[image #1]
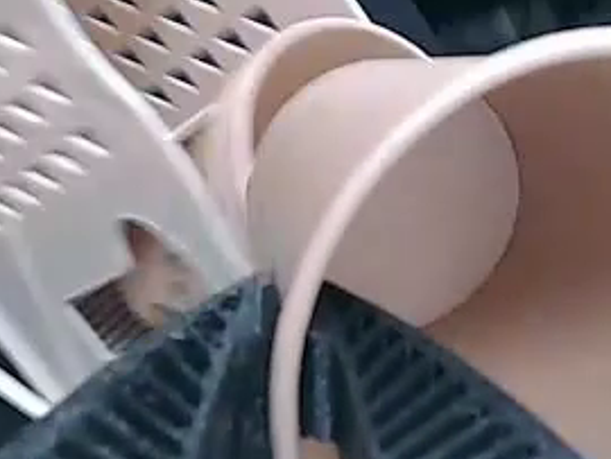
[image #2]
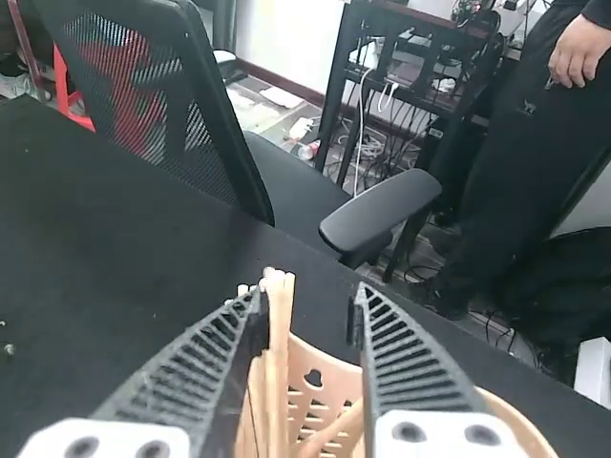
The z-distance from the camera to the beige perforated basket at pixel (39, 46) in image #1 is 242 mm.
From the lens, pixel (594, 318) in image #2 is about 992 mm away.
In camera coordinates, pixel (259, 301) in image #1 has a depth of 127 mm.
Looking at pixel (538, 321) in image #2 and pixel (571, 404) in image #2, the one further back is pixel (538, 321) in image #2.
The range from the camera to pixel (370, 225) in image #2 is 537 mm.
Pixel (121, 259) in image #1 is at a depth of 282 mm.
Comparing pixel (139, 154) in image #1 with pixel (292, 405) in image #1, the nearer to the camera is pixel (292, 405) in image #1.
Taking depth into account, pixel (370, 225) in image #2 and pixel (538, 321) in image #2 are 824 mm apart.
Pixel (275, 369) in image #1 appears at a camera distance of 123 mm.
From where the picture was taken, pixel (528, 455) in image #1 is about 100 mm away.
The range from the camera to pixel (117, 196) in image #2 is 458 mm.
